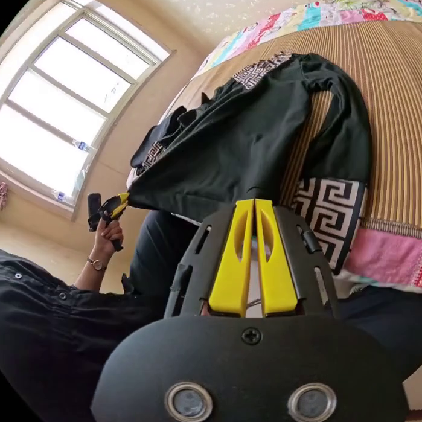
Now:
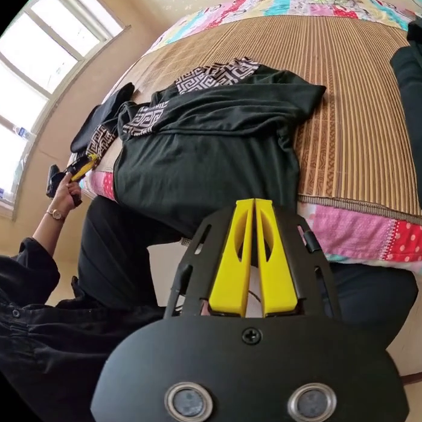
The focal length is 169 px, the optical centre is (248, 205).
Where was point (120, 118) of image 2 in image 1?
[174, 138]
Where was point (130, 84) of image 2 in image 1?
[182, 107]
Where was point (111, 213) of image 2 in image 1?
[166, 222]
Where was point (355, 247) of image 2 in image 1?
[384, 271]
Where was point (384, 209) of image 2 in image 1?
[417, 229]
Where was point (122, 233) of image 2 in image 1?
[174, 240]
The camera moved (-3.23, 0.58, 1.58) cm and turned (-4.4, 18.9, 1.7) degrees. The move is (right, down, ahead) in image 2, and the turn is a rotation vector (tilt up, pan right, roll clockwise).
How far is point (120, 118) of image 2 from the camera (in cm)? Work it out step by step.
Match in image 1: (174, 138)
Lens distortion: too large to triangulate
Depth by eye ≈ 39.1 cm
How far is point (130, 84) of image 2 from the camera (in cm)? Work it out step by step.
Match in image 1: (182, 107)
Lens distortion: too large to triangulate
Depth by eye ≈ 47.2 cm
